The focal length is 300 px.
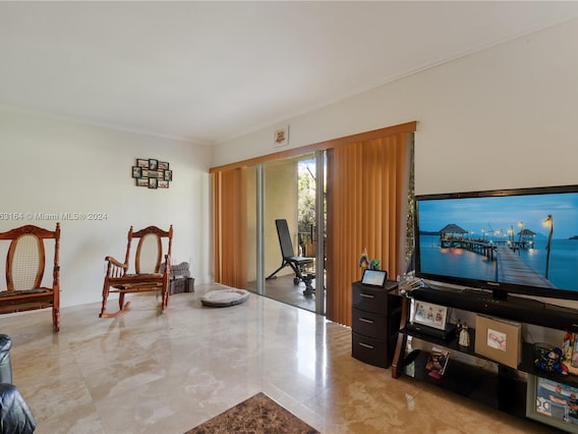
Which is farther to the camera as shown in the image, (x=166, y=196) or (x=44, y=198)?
(x=166, y=196)

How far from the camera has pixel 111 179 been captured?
14.2 feet

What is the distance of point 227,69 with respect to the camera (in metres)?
2.63

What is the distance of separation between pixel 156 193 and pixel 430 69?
4065 millimetres

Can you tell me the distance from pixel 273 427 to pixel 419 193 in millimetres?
2026

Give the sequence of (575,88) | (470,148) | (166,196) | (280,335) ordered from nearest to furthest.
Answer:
(575,88)
(470,148)
(280,335)
(166,196)

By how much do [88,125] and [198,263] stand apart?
2562 millimetres

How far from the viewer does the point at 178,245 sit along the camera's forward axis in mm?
4967

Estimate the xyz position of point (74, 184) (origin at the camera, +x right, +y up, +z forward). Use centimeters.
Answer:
(-282, 42, 406)

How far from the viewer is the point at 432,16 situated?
1873mm

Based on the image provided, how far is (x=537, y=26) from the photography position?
1.91 meters

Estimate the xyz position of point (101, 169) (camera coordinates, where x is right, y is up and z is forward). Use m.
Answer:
(-2.59, 0.66, 4.25)

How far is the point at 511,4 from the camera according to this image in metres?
1.74

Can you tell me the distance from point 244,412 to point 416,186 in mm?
2120

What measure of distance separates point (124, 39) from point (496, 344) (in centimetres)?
322

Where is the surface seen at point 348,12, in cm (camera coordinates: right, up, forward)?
(38, 128, 185)

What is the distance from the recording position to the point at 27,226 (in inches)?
133

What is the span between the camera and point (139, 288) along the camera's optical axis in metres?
3.61

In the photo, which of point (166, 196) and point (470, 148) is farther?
point (166, 196)

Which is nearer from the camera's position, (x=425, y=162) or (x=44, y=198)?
(x=425, y=162)

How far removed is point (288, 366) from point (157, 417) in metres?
0.94

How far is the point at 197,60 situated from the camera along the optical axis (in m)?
2.49

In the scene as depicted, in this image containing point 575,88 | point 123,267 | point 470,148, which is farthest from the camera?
point 123,267
